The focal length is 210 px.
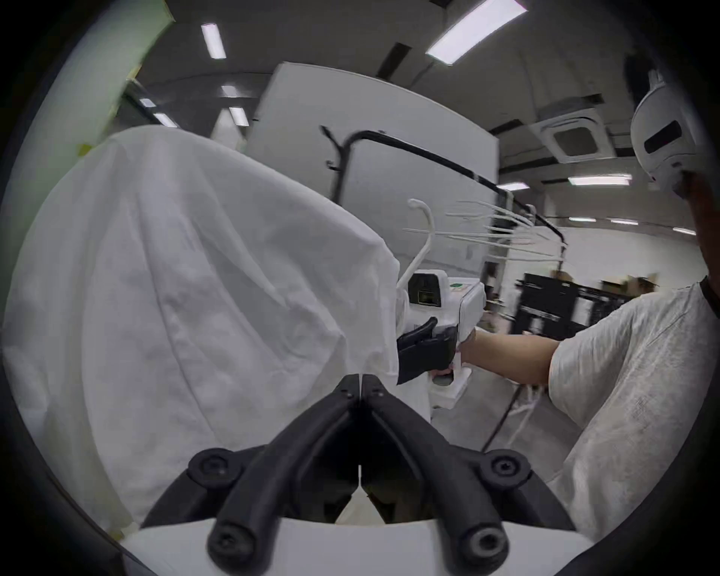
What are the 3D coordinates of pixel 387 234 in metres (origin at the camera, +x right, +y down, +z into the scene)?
(0.106, -0.210, 0.810)

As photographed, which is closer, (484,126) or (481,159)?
(481,159)

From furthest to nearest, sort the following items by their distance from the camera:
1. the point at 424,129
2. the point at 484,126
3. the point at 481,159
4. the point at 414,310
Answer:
the point at 484,126 > the point at 481,159 > the point at 424,129 > the point at 414,310

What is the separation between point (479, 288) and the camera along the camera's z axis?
10.09 inches

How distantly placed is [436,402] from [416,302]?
178mm

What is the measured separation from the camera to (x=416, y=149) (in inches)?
17.75

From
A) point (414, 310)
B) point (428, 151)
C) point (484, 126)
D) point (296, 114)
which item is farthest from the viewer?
point (484, 126)

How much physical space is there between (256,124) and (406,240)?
2.531 ft

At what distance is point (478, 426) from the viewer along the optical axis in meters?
1.420

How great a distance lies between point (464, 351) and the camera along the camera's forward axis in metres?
0.322

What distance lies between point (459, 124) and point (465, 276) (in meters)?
0.793

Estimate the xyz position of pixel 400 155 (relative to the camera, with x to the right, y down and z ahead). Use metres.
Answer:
(0.165, -0.552, 0.763)

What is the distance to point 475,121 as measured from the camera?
350.7cm

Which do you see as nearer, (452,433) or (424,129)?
(424,129)

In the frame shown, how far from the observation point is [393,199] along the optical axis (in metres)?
0.790

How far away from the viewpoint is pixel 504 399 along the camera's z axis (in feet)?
5.967

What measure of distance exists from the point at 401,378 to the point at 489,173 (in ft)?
3.894

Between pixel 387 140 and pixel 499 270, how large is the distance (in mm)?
5228

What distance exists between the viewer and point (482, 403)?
1.755 m

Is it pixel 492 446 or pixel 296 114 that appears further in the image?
pixel 492 446

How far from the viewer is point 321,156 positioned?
692 millimetres

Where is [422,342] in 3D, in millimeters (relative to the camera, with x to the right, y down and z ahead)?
(58, 51, 190)

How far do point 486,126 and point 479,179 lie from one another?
5.378 metres
